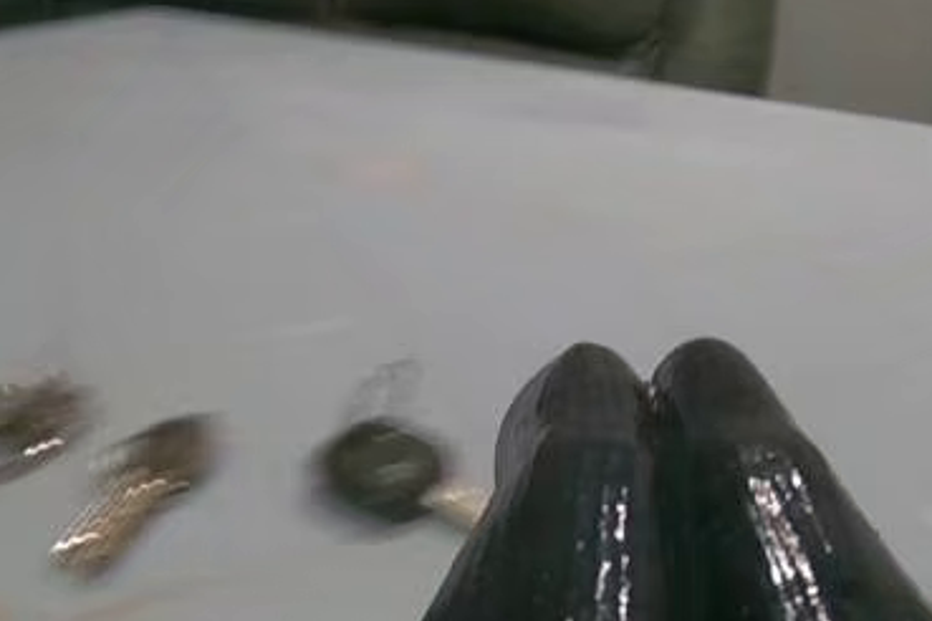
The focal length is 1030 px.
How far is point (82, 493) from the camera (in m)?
0.260
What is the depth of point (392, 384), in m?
0.327
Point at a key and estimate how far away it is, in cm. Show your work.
Location: (167, 458)
Edge pixels: (54, 560), (207, 417)
Span in pixels = sqrt((207 - 54)^2 + (560 - 417)^2) = 209 px
Real span ≈ 5.4 cm
Depth = focal length * real span / span in pixels = 1030 * 5.4 / 209 = 26.6 cm
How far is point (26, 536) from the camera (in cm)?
24.4
